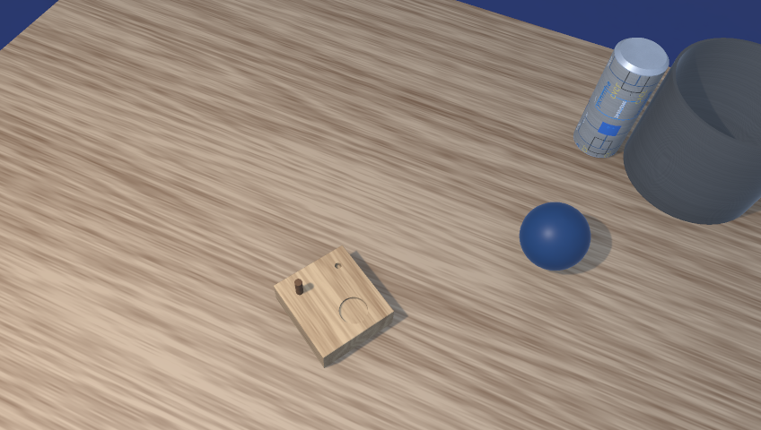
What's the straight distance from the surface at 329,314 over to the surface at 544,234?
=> approx. 8 inches
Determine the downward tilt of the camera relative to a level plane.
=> approx. 57 degrees
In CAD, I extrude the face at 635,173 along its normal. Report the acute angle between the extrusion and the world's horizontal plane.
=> approx. 1 degree
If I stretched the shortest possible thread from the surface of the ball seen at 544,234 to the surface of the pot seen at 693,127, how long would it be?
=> approx. 4 inches
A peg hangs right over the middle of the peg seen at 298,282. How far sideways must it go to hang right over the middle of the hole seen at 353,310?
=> approx. 2 inches
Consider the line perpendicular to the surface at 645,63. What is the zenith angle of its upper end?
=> approx. 0 degrees
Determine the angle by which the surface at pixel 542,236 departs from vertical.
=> approx. 41 degrees
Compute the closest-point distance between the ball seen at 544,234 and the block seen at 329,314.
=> approx. 6 inches
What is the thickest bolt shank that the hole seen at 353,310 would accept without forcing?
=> approx. 1 inch
